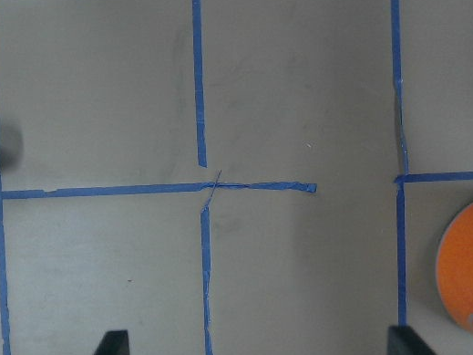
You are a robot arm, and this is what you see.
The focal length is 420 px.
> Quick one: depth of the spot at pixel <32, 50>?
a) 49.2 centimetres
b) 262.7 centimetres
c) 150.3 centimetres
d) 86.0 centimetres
a)
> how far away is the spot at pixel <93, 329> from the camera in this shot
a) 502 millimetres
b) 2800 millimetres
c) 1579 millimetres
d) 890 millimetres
a)
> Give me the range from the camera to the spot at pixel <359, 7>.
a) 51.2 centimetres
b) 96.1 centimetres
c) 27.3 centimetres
a)
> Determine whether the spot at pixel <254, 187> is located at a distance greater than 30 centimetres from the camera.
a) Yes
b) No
a)
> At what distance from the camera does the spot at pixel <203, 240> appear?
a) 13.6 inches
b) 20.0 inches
b)
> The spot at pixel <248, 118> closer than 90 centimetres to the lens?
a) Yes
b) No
a)
